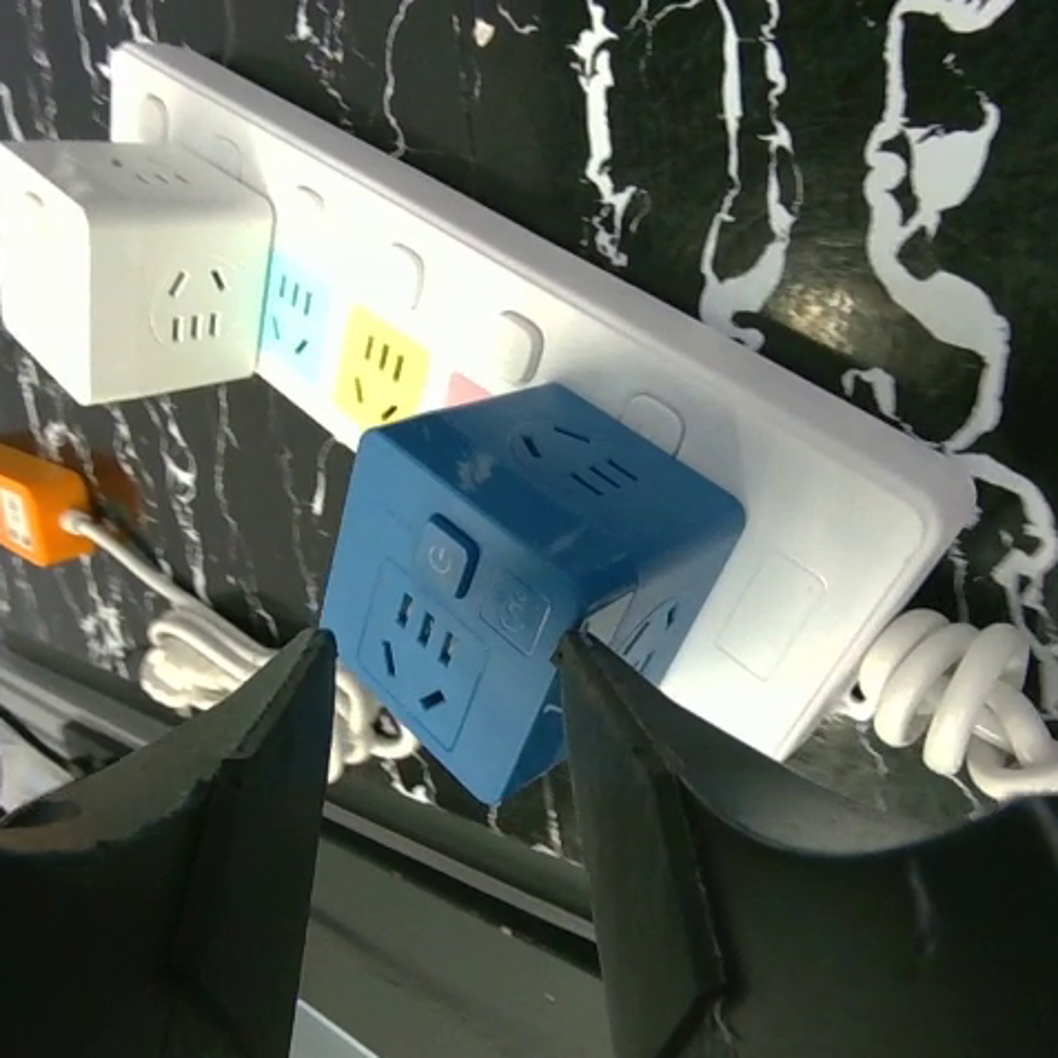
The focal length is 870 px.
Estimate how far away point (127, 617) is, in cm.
50.2
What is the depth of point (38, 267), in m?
0.238
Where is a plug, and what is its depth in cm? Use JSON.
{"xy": [129, 247], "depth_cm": 23.2}
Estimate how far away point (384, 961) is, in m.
0.399
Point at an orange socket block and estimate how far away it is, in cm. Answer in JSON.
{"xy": [12, 495], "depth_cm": 48.7}
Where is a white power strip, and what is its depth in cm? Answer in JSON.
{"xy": [387, 262], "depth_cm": 23.1}
